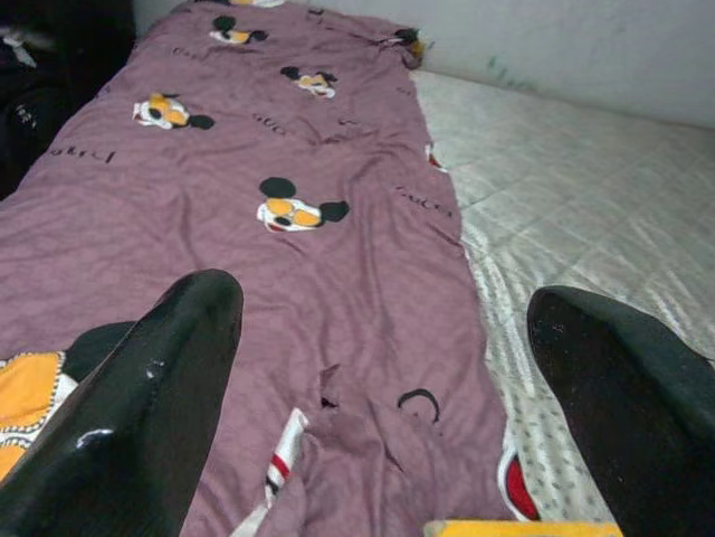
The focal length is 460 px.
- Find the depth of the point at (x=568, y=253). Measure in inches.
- 29.7 inches
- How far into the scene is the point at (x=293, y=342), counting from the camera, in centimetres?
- 47.8 centimetres
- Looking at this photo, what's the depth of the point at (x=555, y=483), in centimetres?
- 44.9 centimetres
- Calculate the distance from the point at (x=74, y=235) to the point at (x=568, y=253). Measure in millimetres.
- 721 millimetres
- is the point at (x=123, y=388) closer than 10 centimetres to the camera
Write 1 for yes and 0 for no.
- 1
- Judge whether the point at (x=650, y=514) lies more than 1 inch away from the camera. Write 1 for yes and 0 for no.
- 1
